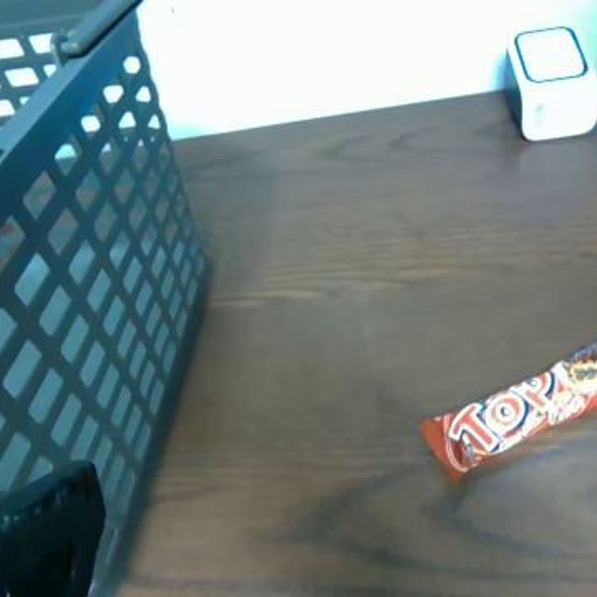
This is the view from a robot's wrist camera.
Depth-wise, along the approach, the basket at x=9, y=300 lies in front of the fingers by 14.1 cm.
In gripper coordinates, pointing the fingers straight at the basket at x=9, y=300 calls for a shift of 15.1 cm to the left and 3.3 cm down.
